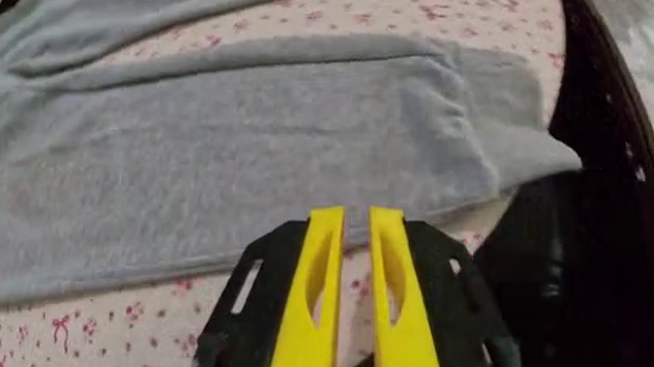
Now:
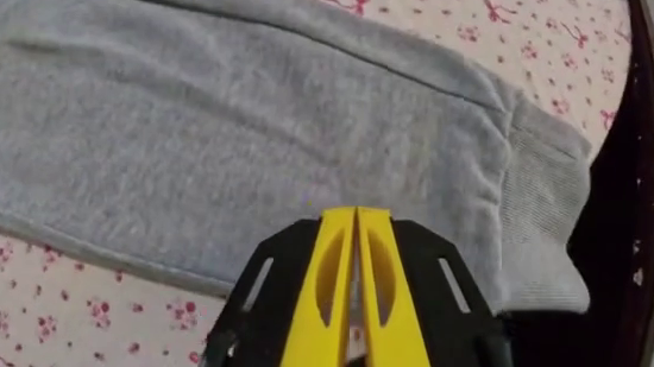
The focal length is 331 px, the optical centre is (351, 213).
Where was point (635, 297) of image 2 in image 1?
[645, 191]
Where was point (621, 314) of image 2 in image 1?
[639, 211]
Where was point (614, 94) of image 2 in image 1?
[556, 37]
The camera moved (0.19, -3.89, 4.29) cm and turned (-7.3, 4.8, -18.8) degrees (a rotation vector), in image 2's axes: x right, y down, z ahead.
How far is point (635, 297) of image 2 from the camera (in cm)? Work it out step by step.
In image 1: (645, 191)
Lens distortion: too large to triangulate
Depth ≈ 23.2 cm
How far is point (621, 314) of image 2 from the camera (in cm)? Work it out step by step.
In image 1: (639, 211)
Lens distortion: too large to triangulate
Depth ≈ 24.3 cm
